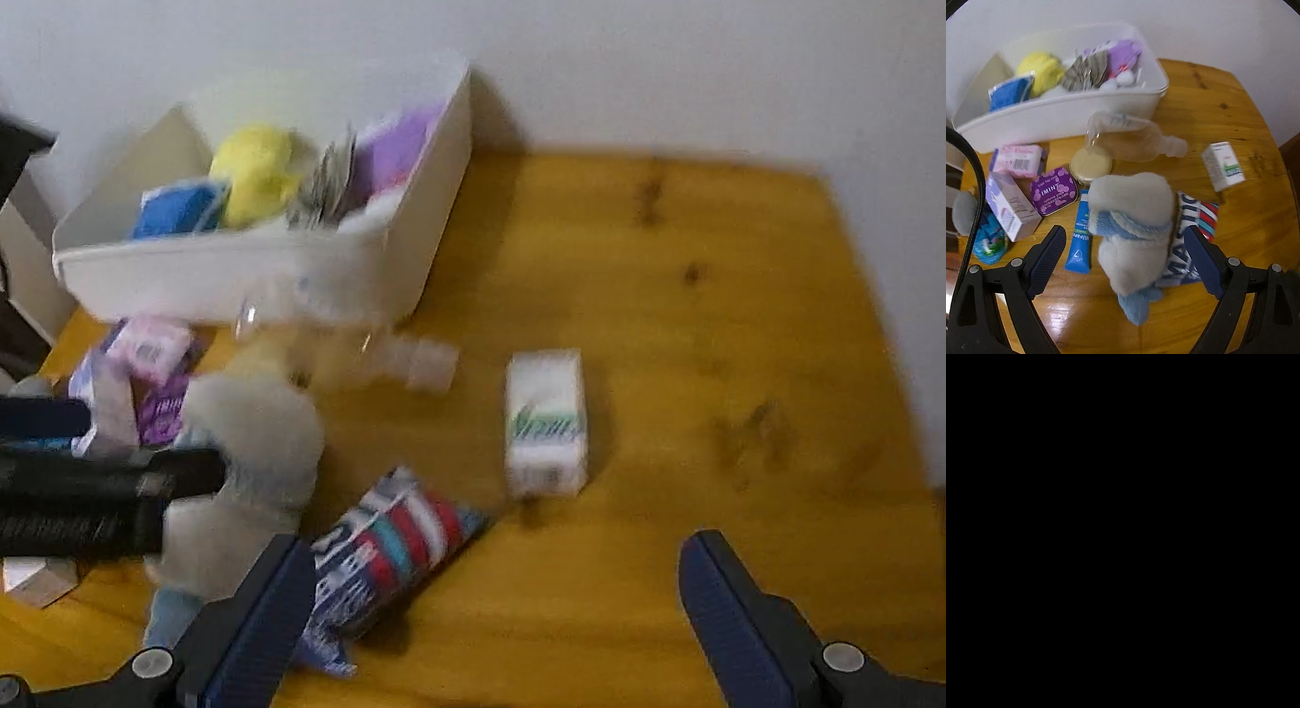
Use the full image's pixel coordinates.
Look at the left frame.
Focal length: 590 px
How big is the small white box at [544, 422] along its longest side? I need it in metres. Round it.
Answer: 0.07
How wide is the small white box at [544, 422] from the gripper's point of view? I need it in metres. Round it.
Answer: 0.04
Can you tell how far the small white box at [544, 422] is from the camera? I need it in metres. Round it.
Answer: 0.28
